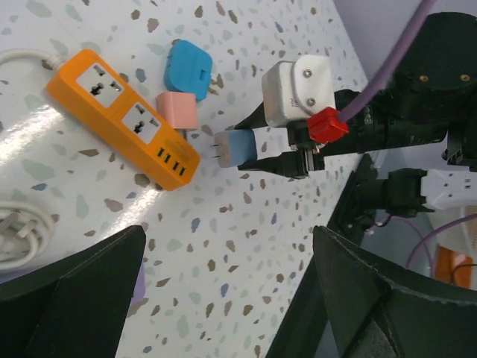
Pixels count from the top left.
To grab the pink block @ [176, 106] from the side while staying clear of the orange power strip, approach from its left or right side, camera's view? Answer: right
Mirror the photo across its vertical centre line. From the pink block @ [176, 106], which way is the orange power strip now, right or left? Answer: right
